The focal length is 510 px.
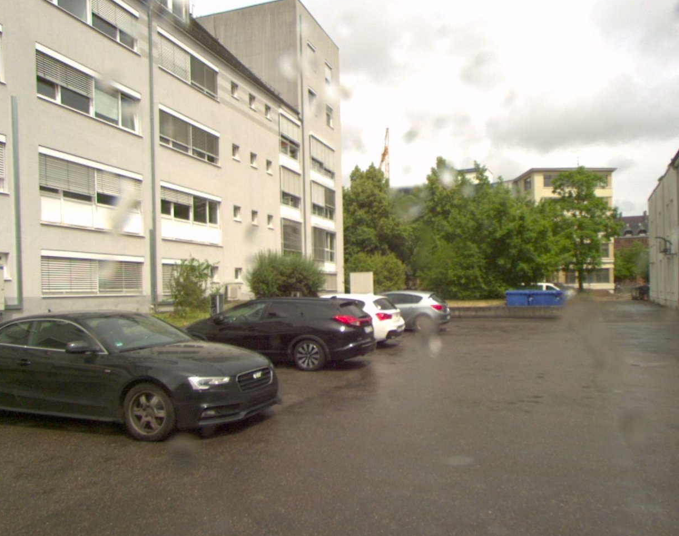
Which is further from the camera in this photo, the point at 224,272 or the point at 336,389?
the point at 224,272

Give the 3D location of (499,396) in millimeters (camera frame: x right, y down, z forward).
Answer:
(2367, 1886, 7181)

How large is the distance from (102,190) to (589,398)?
16590 millimetres

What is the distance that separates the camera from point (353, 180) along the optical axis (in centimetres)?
5855

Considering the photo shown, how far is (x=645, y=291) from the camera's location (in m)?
45.4

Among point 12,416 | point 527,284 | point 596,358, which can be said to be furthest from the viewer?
point 527,284

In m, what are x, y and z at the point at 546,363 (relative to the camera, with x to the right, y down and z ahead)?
(4.22, 1.95, 9.91)

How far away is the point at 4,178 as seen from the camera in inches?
580

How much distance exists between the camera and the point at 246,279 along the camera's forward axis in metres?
26.1

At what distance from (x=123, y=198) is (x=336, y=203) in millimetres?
21064

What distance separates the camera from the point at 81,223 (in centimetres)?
1719

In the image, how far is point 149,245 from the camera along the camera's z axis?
19.7m

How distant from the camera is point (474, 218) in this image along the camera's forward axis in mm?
30553

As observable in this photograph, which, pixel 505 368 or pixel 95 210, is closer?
pixel 505 368

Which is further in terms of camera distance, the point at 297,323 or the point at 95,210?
the point at 95,210

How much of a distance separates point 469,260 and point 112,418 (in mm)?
26634

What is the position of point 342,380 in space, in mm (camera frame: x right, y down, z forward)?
(84, 2165, 9619)

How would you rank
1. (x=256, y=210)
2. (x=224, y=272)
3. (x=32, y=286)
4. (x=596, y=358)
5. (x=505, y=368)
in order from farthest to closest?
(x=256, y=210), (x=224, y=272), (x=32, y=286), (x=596, y=358), (x=505, y=368)

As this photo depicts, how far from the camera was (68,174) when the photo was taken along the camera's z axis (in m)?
16.6

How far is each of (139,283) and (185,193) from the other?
4.54 m

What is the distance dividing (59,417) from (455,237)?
1189 inches

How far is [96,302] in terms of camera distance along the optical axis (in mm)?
17307

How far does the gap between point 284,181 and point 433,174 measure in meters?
22.8
